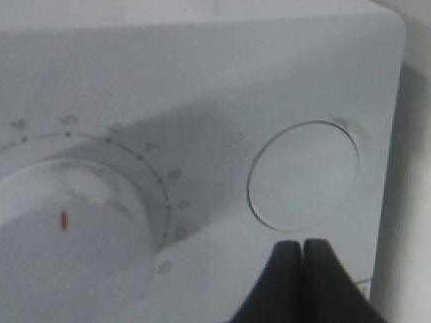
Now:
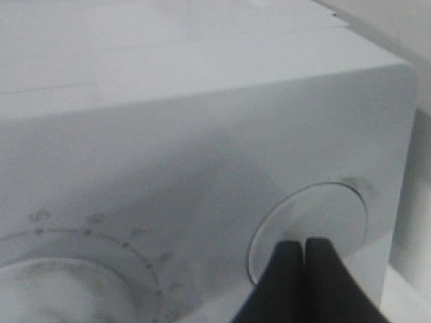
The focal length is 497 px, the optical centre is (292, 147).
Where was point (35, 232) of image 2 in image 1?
[65, 134]
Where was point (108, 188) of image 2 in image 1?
[127, 102]
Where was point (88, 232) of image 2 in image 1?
[108, 140]
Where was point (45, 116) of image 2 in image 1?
[76, 31]
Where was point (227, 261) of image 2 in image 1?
[229, 186]
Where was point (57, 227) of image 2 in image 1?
[83, 132]
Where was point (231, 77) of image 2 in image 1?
[233, 16]
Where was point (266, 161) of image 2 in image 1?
[263, 94]
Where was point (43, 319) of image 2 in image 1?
[68, 197]
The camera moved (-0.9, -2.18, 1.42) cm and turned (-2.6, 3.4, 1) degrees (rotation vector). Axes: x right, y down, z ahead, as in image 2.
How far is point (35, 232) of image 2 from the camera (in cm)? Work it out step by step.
In image 1: (65, 134)
Lens distortion: small
With the camera's turn undone = (65, 134) rotated by (2.6, -3.4, -1) degrees = (27, 115)
Disparity in y = 115 - 232 = -117 px
Pixels from centre = 115 - 147 = -32 px
Depth = (focal length * move down - pixels from centre * move ahead) / disparity = (497 * (-2.18) - (-32) * 1.42) / (-117) = (-1083.46 - (-45.44)) / (-117) = -1038.02 / (-117) = 8.9 cm
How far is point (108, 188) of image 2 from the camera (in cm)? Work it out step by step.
In image 1: (127, 102)
Lens distortion: small
With the camera's turn undone = (127, 102) rotated by (2.6, -3.4, -1) degrees = (92, 81)
Disparity in y = 81 - 188 = -107 px
Pixels from centre = 81 - 147 = -66 px
Depth = (focal length * move down - pixels from centre * move ahead) / disparity = (497 * (-2.18) - (-66) * 1.42) / (-107) = (-1083.46 - (-93.72)) / (-107) = -989.74 / (-107) = 9.2 cm
